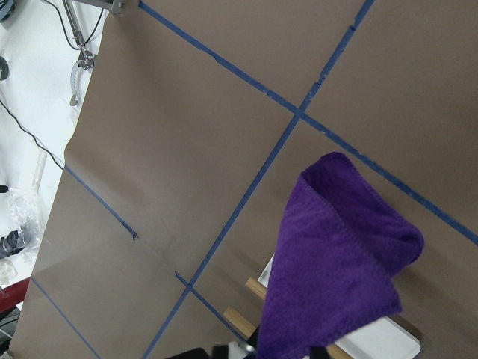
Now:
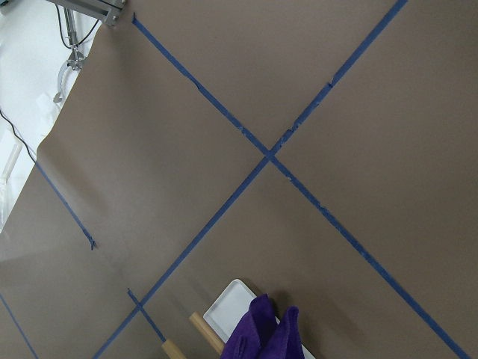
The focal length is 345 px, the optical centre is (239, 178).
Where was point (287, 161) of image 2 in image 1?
[318, 115]
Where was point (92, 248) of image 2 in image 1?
[134, 239]
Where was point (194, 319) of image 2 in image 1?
[250, 284]
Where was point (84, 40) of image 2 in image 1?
[90, 37]
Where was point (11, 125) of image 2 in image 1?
[32, 136]
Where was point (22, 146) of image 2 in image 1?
[46, 155]
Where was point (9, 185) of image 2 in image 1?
[40, 196]
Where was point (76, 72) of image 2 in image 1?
[88, 71]
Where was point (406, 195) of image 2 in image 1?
[449, 126]
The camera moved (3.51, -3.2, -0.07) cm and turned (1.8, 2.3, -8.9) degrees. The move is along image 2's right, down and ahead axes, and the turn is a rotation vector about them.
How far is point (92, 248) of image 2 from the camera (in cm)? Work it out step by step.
Match in image 1: (134, 239)
Lens distortion: small
With the camera's turn undone = (134, 239) rotated by (-1.8, -2.3, 8.9) degrees = (109, 233)
Parallax in x = 109 - 92 = 17 px
Pixels from centre = 109 - 239 = -130 px
Depth = (focal length · move right - pixels from centre · move ahead) / parallax = (345 · 3.51 - (-130) · (-0.07)) / 17 = (1210.95 - 9.1) / 17 = 1201.85 / 17 = 70.7 cm
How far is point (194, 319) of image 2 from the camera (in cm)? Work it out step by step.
Match in image 1: (250, 284)
Lens distortion: small
With the camera's turn undone = (250, 284) rotated by (-1.8, -2.3, 8.9) degrees = (219, 295)
Parallax in x = 219 - 194 = 25 px
Pixels from centre = 219 - 239 = -20 px
Depth = (focal length · move right - pixels from centre · move ahead) / parallax = (345 · 3.51 - (-20) · (-0.07)) / 25 = (1210.95 - 1.4) / 25 = 1209.55 / 25 = 48.4 cm
